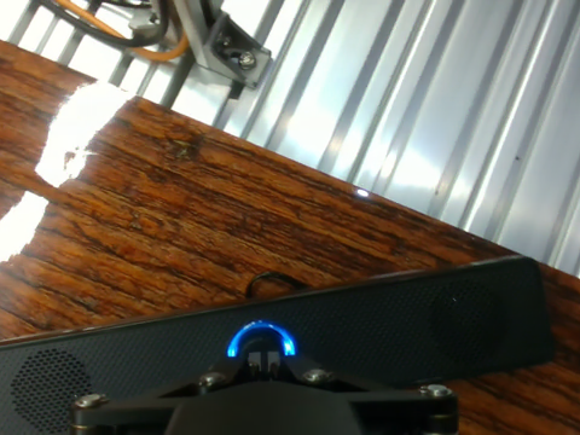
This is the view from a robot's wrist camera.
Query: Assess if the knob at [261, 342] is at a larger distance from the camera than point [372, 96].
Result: no
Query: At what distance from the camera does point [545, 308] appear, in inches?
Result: 11.9in
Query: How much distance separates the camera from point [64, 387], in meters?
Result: 0.291m
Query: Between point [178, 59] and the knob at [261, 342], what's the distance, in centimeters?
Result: 21.2cm
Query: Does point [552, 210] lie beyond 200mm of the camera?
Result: yes
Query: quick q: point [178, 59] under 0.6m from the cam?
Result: yes
